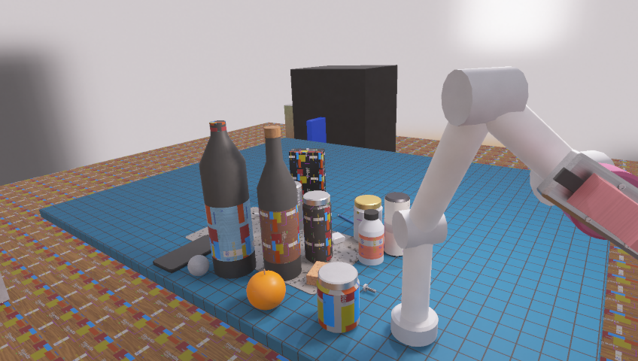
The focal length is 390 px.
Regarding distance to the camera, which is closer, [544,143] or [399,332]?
[544,143]

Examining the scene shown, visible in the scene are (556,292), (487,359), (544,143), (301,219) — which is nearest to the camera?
(544,143)

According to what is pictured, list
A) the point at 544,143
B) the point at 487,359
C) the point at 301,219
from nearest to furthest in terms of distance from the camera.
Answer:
the point at 544,143 → the point at 487,359 → the point at 301,219

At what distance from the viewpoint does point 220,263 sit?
772 mm

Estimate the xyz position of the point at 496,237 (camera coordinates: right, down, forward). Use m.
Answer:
(0.418, 0.133, 0.905)

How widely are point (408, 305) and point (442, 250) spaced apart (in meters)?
0.313

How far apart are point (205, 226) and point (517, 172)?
3.466 feet

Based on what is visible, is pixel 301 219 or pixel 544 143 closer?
pixel 544 143

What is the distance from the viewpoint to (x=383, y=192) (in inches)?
47.58

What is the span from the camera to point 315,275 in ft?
2.422

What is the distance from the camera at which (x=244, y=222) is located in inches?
29.87

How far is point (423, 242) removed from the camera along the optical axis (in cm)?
53.6

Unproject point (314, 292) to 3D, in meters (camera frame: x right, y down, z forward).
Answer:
(-0.008, 0.211, 0.722)

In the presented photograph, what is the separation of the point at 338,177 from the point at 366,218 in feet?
1.918

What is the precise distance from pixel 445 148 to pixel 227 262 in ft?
1.672

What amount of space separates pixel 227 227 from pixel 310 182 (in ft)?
1.051

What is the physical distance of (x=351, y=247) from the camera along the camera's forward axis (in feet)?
2.896

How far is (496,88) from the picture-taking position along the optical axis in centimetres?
35.6

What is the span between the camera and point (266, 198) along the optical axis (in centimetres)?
70.9

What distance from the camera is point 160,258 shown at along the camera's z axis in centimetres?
85.1

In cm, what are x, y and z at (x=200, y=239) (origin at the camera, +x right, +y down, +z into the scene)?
(-28.6, 14.3, 93.0)

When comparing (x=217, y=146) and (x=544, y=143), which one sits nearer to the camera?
(x=544, y=143)

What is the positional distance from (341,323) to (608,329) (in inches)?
68.28
